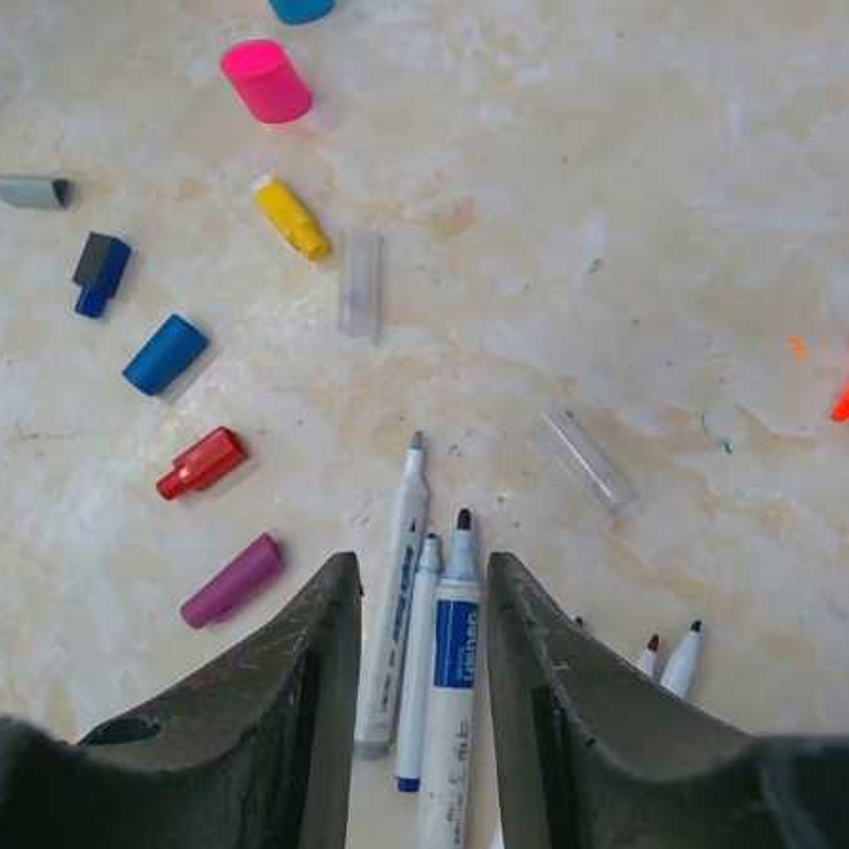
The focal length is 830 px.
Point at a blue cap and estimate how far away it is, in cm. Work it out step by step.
Position in the image: (174, 347)
Edges: (138, 387), (192, 328)
Apparent size = sqrt((192 - 138)^2 + (387 - 328)^2) = 80 px
Actual size: about 3.0 cm
Distance from the camera = focal length * actual size / apparent size = 830 * 3.0 / 80 = 31.1 cm
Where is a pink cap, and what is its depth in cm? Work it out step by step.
Position in the image: (257, 67)
Edges: (241, 99), (292, 62)
Apparent size = sqrt((292 - 241)^2 + (99 - 62)^2) = 63 px
Actual size: about 2.5 cm
Distance from the camera = focal length * actual size / apparent size = 830 * 2.5 / 63 = 32.9 cm
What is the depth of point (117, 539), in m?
0.315
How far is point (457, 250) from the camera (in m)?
0.308
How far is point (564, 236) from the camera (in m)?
0.300
